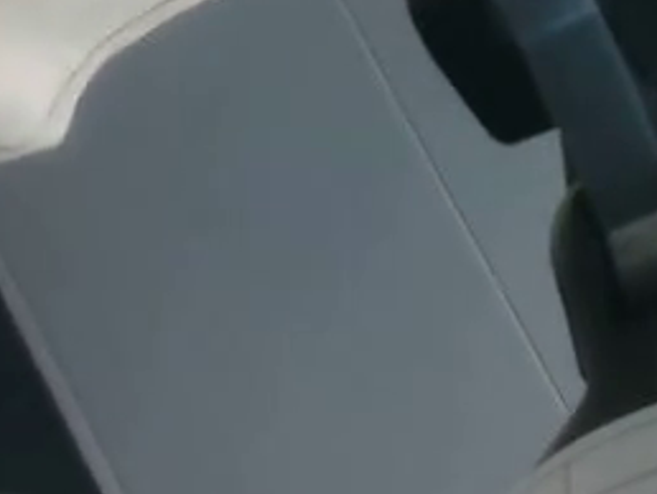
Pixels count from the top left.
Where along the depth axis is the surface at [485, 273], counting from the camera?
Options: 256 centimeters | 131 centimeters
131 centimeters
Now find how far the surface at [204, 212] is from the surface at [418, 434].
Options: 6 centimeters | 13 centimeters | 58 centimeters | 27 centimeters
27 centimeters
Can you tell how far the surface at [418, 434] is from the camera?
Options: 477 centimeters | 314 centimeters | 207 centimeters | 136 centimeters
136 centimeters
What's the range from the camera to the surface at [204, 212]?
Options: 28 centimeters | 139 centimeters | 82 centimeters | 48 centimeters
139 centimeters
Compute the depth of the surface at [530, 261] in camera coordinates.
Options: 129 centimeters | 184 centimeters
129 centimeters
Tell me the distance from the viewpoint to the surface at [138, 462].
Options: 147 centimeters | 312 centimeters
147 centimeters
